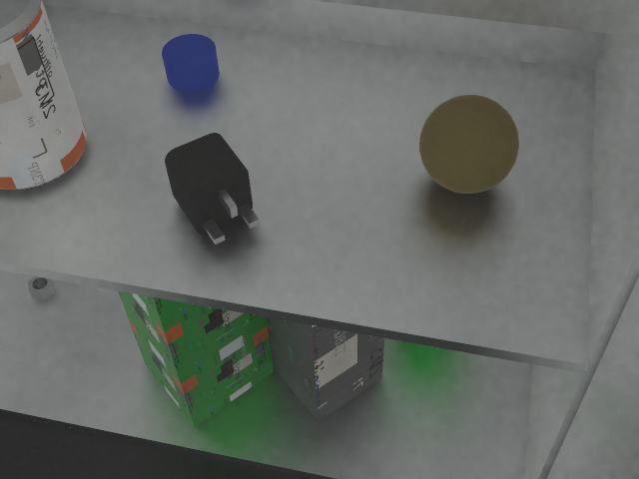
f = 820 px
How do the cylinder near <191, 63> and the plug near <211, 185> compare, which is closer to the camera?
The plug

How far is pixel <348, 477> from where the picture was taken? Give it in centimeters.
59.4 centimetres

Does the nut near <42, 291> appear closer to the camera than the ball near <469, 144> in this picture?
No

